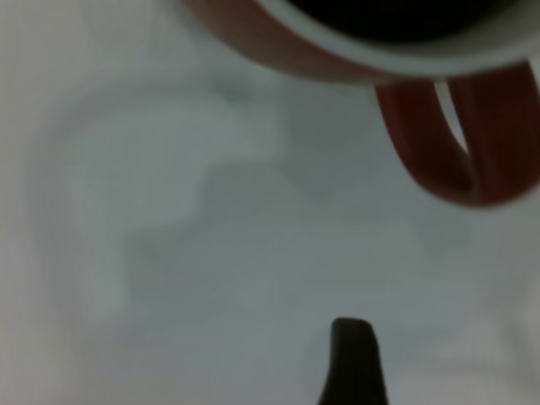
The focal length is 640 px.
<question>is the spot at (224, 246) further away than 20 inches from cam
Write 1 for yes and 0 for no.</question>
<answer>0</answer>
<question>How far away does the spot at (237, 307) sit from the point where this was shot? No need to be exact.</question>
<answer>approximately 9 inches</answer>
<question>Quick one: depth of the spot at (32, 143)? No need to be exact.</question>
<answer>approximately 7 inches</answer>
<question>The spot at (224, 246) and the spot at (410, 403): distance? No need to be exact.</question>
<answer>approximately 4 inches</answer>
